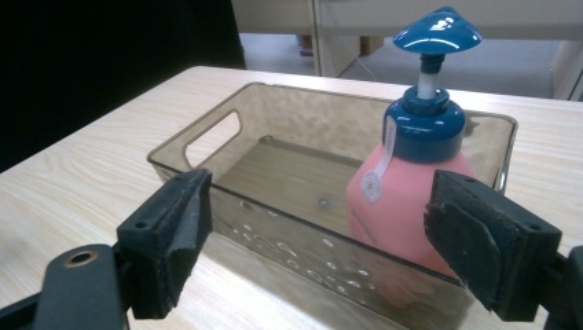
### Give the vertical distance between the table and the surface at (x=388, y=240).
7.5 centimeters

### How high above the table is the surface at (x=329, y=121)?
4.2 centimeters

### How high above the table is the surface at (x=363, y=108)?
6.5 centimeters

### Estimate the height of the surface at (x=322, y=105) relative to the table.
6.0 centimeters

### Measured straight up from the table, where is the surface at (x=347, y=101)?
6.9 centimeters

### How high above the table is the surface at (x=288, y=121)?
3.1 centimeters

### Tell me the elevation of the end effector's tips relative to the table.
13.8 centimeters

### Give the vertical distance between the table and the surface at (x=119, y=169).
0.0 centimeters

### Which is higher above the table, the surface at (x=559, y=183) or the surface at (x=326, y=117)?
The surface at (x=326, y=117)

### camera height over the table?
21.5 centimeters

